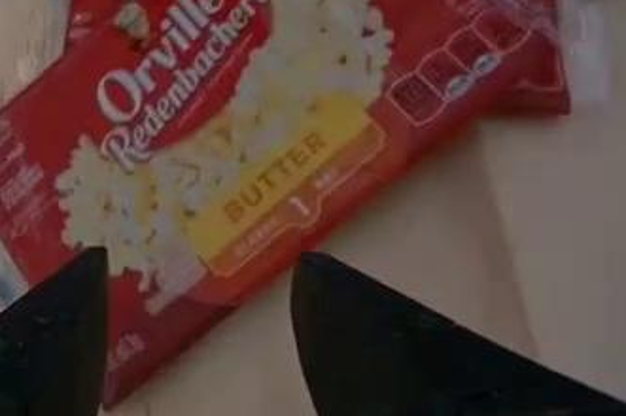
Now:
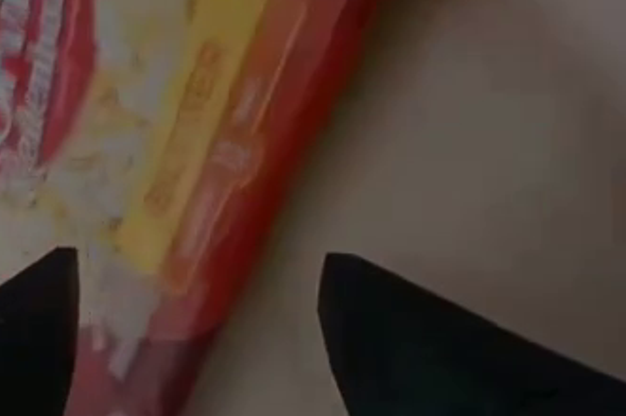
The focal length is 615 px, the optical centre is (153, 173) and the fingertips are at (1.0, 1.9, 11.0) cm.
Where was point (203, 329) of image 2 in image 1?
[227, 304]
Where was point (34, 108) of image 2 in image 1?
[161, 113]
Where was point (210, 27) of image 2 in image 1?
[321, 125]
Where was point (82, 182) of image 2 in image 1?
[177, 176]
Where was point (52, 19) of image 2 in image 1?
[203, 63]
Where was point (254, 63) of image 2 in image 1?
[339, 159]
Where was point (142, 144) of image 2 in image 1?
[236, 173]
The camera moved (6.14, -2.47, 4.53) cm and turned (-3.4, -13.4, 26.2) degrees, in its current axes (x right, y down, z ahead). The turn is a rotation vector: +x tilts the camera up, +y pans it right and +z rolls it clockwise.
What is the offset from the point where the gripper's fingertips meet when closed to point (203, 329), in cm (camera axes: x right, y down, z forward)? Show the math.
Match in image 1: (227, 304)
Lens distortion: small
With the camera's turn undone = (227, 304) rotated by (3.4, 13.4, -26.2) degrees = (420, 193)
Disparity in x = 420 - 203 = 217 px
Pixels from centre = 420 - 153 = 267 px
Depth = (focal length * move right - pixels from centre * move ahead) / disparity = (615 * 6.14 - 267 * 4.53) / 217 = (3776.1 - 1209.51) / 217 = 2566.59 / 217 = 11.8 cm
Right of the camera = (x - centre x) * depth / focal length = (203 - 153) * 11.8 / 615 = 1.0 cm
Down from the camera = (y - centre y) * depth / focal length = (329 - 173) * 11.8 / 615 = 3.0 cm
From the fingertips = (right, down, depth) - fingertips = (1.0, 3.0, 11.8) - (1.0, 1.9, 11.0) = (0.0, 1.1, 0.8) cm
Is that point where the fingertips would close? maybe
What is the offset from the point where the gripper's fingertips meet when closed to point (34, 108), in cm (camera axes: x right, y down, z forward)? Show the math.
Match in image 1: (161, 113)
Lens distortion: small
With the camera's turn undone = (161, 113) rotated by (3.4, 13.4, -26.2) degrees = (266, 45)
Disparity in x = 266 - 34 = 232 px
Pixels from centre = 266 - 153 = 113 px
Depth = (focal length * move right - pixels from centre * move ahead) / disparity = (615 * 6.14 - 113 * 4.53) / 232 = (3776.1 - 511.89) / 232 = 3264.21 / 232 = 14.1 cm
Right of the camera = (x - centre x) * depth / focal length = (34 - 153) * 14.1 / 615 = -2.7 cm
Down from the camera = (y - centre y) * depth / focal length = (108 - 173) * 14.1 / 615 = -1.5 cm
From the fingertips = (right, down, depth) - fingertips = (-2.7, -1.5, 14.1) - (1.0, 1.9, 11.0) = (-3.7, -3.4, 3.1) cm
Is that point where the fingertips would close? no
